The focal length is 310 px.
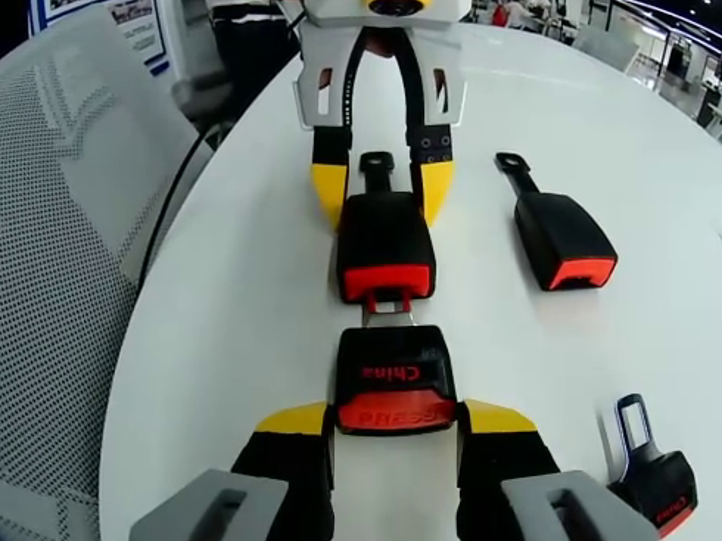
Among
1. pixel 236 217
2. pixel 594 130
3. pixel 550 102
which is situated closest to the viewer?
pixel 236 217

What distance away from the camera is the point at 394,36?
0.14m

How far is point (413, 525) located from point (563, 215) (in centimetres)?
19.0

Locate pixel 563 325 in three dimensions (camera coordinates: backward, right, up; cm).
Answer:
(-15.0, 11.6, -3.2)

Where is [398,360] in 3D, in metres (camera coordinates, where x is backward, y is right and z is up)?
(-0.122, 0.015, -0.036)

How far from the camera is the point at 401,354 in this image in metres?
0.12

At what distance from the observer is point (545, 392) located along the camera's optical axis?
127mm

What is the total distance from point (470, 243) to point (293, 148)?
0.20m

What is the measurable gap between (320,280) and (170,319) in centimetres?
10.3

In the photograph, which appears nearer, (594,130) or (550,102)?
(594,130)

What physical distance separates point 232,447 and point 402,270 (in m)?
0.12

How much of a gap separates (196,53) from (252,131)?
6.211 ft

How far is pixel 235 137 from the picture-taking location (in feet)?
1.09

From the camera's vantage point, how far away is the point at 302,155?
283 mm

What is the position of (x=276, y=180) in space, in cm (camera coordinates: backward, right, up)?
(-25.9, -7.5, 7.8)

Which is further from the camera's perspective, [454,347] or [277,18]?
[277,18]

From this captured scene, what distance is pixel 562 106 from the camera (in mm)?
349

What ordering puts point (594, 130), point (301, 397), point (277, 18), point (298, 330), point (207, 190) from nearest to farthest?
point (301, 397)
point (298, 330)
point (207, 190)
point (594, 130)
point (277, 18)

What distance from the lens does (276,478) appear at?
0.07 meters

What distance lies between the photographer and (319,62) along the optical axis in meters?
0.14

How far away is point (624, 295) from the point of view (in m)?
0.16

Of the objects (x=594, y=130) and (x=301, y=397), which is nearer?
(x=301, y=397)

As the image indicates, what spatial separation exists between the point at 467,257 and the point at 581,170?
7.54 inches
